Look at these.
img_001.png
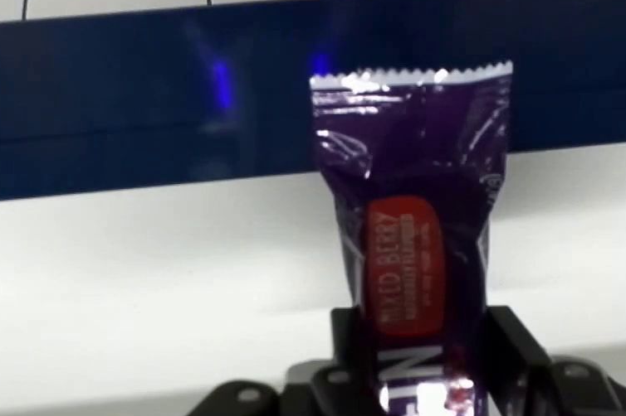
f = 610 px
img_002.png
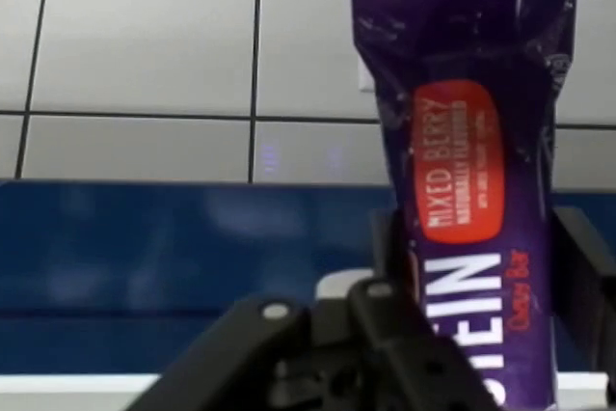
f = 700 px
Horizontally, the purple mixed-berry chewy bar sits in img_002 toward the right.
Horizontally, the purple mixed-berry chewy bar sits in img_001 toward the right.
